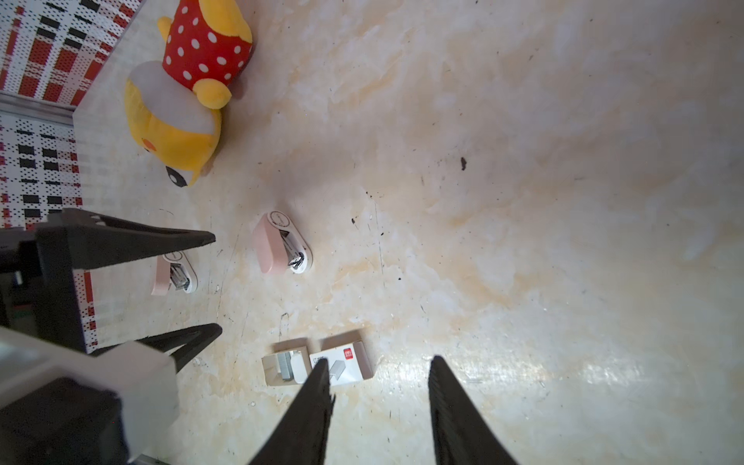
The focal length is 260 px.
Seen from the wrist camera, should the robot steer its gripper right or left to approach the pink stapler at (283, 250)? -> Left.
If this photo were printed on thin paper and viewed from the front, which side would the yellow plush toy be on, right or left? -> Left.
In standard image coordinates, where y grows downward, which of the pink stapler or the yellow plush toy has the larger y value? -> The pink stapler.
